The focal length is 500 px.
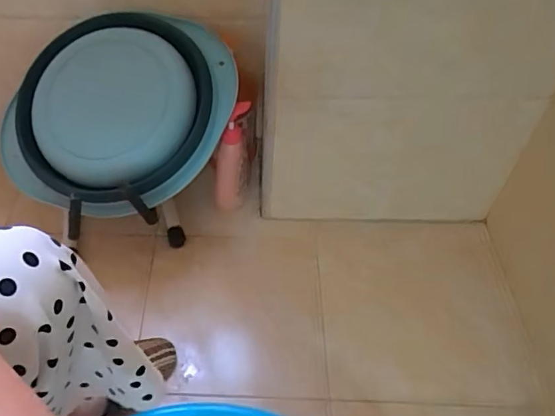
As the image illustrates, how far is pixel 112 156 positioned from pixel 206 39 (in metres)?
0.26

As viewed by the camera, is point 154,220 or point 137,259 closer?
point 154,220

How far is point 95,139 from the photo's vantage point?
0.79 m

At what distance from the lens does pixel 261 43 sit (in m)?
0.93

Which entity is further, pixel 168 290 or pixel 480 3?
pixel 168 290

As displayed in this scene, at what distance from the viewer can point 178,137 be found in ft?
2.63

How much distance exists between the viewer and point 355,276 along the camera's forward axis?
35.21 inches

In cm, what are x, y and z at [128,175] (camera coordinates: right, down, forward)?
(-23.6, -5.1, 76.7)

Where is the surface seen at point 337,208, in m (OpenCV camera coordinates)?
(0.108, 0.002, 0.958)

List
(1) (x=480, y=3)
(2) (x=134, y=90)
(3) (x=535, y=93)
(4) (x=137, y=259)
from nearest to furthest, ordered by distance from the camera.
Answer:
(1) (x=480, y=3)
(3) (x=535, y=93)
(2) (x=134, y=90)
(4) (x=137, y=259)

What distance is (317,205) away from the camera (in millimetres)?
958

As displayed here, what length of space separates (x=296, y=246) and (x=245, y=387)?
0.28 meters

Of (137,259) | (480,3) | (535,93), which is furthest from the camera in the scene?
(137,259)

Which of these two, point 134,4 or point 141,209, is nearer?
point 141,209

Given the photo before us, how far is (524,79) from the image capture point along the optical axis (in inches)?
29.09

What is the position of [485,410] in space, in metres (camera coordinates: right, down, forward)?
(0.289, 0.287, 0.753)

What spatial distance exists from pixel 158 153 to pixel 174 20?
25.5 cm

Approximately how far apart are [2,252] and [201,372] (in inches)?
20.34

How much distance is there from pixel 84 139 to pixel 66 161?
0.05 metres

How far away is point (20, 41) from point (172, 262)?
1.710ft

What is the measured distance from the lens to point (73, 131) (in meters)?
0.80

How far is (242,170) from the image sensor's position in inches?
36.87

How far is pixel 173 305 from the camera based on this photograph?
0.85 m
